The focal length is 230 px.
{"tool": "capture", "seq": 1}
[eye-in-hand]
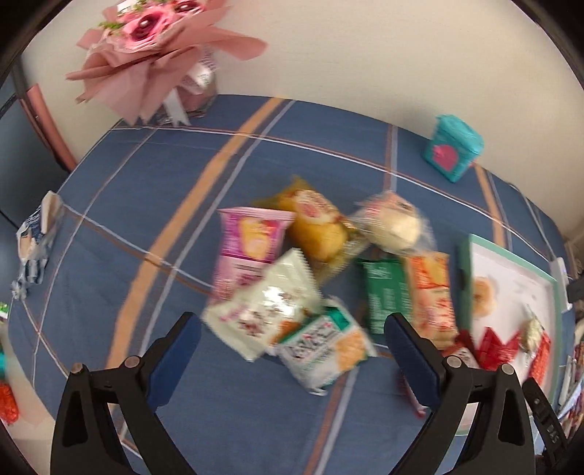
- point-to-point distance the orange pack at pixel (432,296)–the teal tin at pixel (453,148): 24 centimeters.
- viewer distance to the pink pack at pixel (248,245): 18 centimeters.
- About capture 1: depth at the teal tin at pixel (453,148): 24 centimeters.
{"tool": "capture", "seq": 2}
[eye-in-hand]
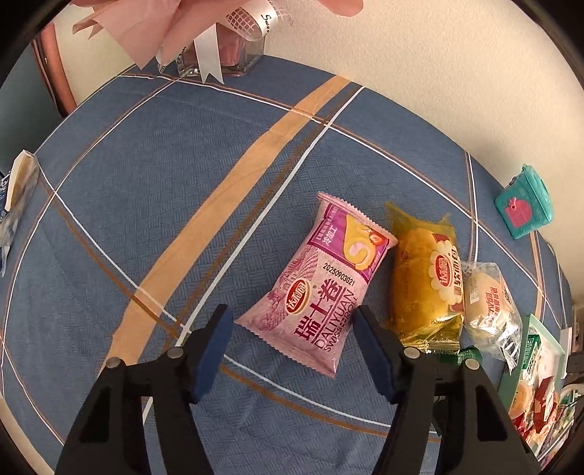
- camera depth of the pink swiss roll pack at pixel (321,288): 12 centimeters.
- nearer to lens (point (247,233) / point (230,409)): Point (230,409).
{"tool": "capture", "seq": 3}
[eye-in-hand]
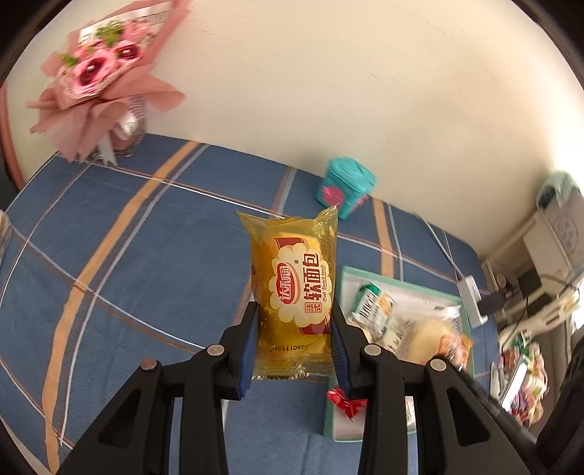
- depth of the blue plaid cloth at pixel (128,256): 25 centimeters.
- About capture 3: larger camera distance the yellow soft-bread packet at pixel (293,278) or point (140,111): Point (140,111).
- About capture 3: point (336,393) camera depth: 20 centimeters.
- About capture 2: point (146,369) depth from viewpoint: 6 centimeters.
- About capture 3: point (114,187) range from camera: 29 centimeters.
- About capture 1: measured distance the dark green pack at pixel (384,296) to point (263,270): 10 centimeters.
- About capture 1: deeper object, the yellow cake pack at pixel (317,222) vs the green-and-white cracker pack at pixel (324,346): The yellow cake pack.
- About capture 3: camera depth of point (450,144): 35 centimeters.
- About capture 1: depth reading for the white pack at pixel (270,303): 16 centimeters.
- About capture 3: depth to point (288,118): 38 centimeters.
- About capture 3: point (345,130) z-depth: 39 centimeters.
